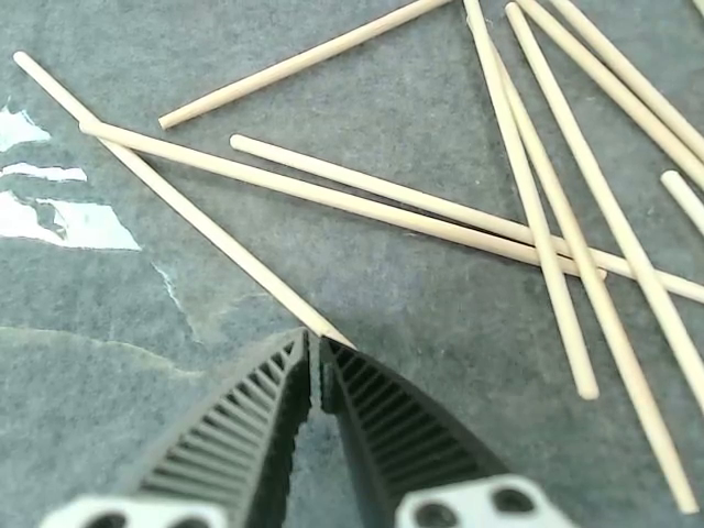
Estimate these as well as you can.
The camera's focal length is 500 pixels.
Input: What's the range from the camera to pixel (108,175)?
A. 0.097 m B. 0.184 m
Output: B.
Input: how far away is pixel (580,67) from pixel (563,41)
A. 0.014 m B. 0.031 m
Output: A.
Input: Pixel (563,41) — depth?
A. 0.208 m B. 0.143 m C. 0.067 m D. 0.098 m
Output: A.
Input: How far away from the viewer does pixel (212,123) sit?
A. 0.055 m B. 0.127 m C. 0.083 m D. 0.193 m
Output: D.
Input: Depth to pixel (503,210), please.
A. 0.318 m B. 0.103 m C. 0.181 m
Output: C.
